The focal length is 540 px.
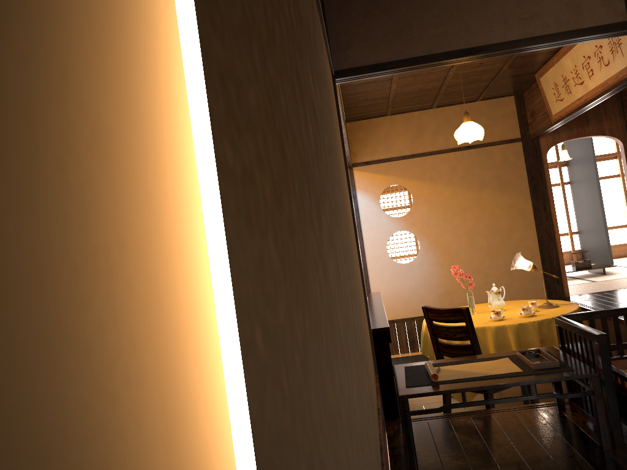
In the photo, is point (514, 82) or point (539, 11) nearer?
point (539, 11)

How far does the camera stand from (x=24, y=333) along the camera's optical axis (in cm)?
19

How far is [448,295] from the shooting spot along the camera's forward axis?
6.84 meters

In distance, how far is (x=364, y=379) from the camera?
1441 millimetres

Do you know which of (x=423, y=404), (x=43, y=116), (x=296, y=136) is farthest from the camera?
(x=423, y=404)

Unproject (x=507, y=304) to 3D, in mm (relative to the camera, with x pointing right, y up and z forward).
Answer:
(1849, -813, 5179)

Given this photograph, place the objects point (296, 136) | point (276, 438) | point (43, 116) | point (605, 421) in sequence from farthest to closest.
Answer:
point (605, 421), point (296, 136), point (276, 438), point (43, 116)

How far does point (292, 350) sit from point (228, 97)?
178 mm

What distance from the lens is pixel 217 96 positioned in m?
0.26

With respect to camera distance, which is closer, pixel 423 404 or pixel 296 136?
pixel 296 136

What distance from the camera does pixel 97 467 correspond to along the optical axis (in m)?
0.22

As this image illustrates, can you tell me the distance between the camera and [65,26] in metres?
0.25

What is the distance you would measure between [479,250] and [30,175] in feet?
22.9

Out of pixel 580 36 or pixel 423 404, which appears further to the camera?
pixel 423 404

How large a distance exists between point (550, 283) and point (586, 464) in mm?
4812

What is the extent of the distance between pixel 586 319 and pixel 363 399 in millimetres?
2156

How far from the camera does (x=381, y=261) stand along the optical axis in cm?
694

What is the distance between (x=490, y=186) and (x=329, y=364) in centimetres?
664

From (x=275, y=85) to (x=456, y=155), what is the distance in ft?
22.0

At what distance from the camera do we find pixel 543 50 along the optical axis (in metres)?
5.19

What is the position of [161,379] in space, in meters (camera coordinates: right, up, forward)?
(-0.09, -0.09, 0.30)

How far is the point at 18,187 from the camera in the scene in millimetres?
196

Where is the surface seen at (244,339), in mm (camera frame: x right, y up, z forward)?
(-31, -54, 243)
